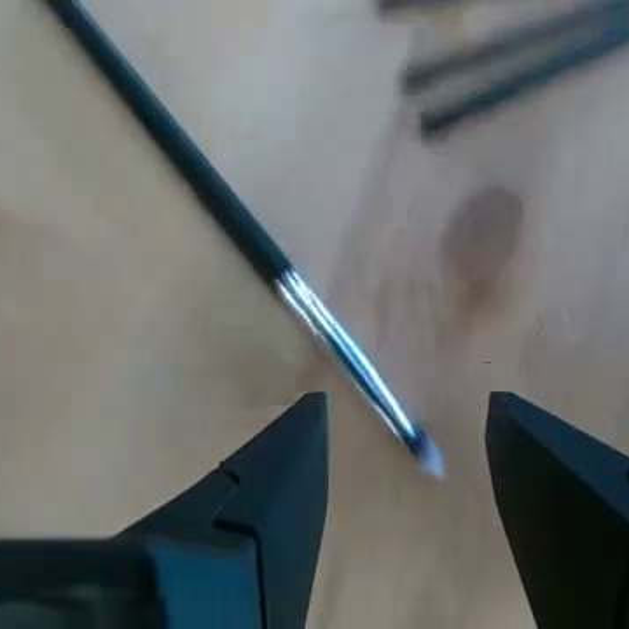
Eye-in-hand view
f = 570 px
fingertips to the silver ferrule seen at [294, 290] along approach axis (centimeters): 2.0
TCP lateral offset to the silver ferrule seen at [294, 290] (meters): 0.025 left
